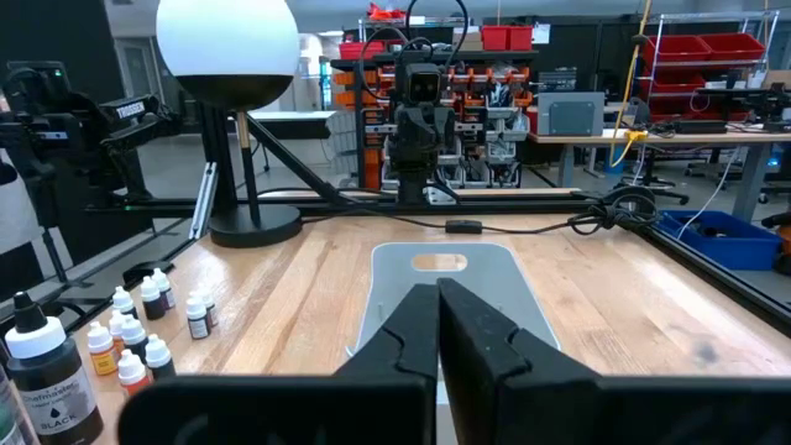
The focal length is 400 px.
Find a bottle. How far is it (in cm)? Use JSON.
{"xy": [105, 356], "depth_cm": 35.3}
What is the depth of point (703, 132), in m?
2.205
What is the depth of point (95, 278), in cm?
242.6
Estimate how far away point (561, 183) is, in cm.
249.3
